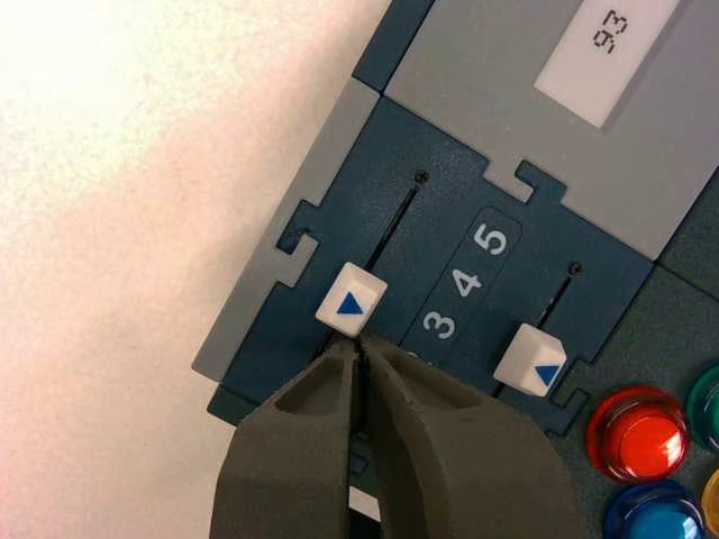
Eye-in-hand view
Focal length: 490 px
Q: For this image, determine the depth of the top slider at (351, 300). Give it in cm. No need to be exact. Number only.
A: 14
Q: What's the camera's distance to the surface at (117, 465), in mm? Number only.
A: 238
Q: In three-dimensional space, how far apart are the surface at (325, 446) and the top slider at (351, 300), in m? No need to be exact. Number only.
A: 0.06
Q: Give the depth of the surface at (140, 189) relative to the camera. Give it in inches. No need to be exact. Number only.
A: 9
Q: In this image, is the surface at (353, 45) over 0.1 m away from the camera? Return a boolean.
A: true
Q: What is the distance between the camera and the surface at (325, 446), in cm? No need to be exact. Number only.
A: 8
